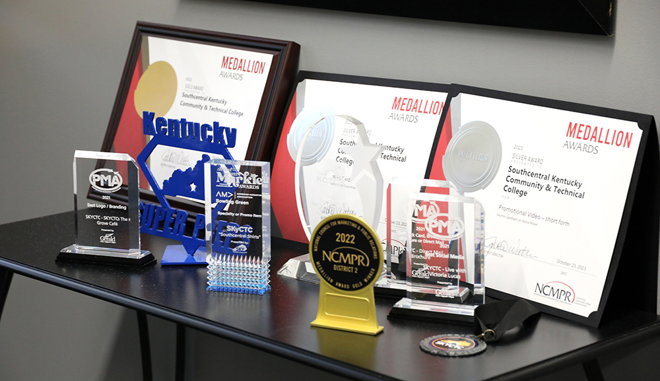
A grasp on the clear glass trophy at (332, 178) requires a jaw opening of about 4.0 in.
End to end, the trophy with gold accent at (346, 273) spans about 4.4 in.
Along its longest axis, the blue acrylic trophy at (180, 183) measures 6.5 in.
